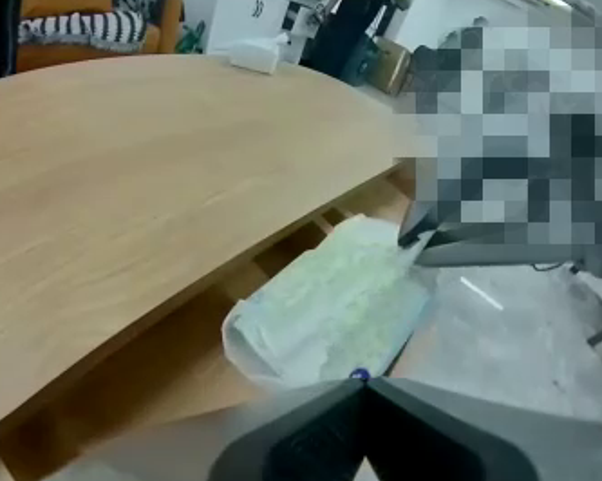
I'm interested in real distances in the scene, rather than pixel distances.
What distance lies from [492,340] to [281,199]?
38.33 inches

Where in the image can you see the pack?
[324,304]

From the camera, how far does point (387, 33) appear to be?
3.582 meters

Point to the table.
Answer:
[76, 188]

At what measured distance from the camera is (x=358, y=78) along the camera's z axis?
2.882 meters

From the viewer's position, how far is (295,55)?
2.116 meters

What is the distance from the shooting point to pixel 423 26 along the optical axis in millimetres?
3557

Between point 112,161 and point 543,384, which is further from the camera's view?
point 543,384

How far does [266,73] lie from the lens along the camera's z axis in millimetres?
531

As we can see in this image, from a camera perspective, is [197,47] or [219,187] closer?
[219,187]

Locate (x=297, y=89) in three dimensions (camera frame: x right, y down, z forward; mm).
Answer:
(-16, -302, 510)

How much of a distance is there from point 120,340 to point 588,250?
0.242 meters

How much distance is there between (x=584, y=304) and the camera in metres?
1.093

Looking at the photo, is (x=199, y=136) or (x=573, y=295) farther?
(x=573, y=295)

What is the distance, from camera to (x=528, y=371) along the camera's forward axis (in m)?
0.724

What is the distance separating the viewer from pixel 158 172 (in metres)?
0.224

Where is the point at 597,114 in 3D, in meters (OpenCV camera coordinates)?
(0.113, -0.051, 0.062)

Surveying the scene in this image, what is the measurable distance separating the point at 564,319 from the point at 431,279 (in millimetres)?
1522

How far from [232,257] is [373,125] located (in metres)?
0.424
